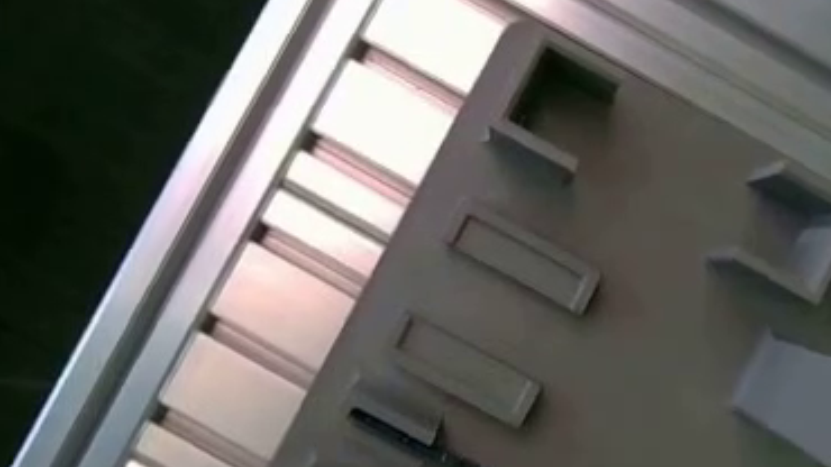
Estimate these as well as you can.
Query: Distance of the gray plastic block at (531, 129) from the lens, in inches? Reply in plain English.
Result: About 13.2 inches from the camera.
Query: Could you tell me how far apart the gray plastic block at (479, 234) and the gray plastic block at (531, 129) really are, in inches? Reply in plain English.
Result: Somewhere around 1.8 inches.
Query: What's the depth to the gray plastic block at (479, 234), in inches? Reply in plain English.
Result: The depth is 12.8 inches.
